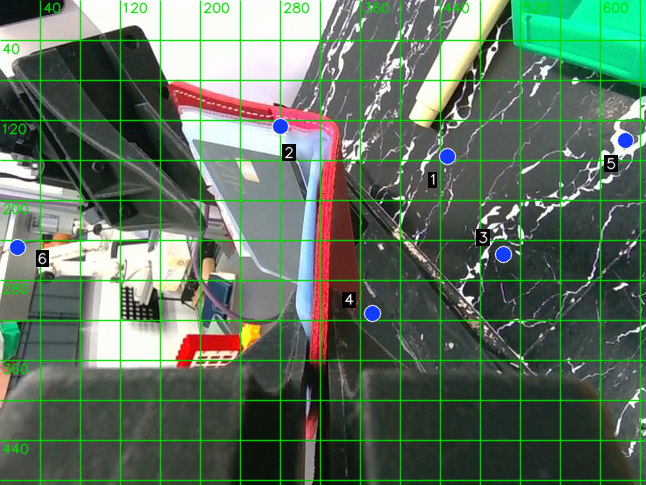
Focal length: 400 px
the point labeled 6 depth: 33.9 inches.
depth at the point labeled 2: 5.2 inches.
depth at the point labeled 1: 16.0 inches.
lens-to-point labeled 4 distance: 18.3 inches.
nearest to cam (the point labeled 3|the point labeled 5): The point labeled 5.
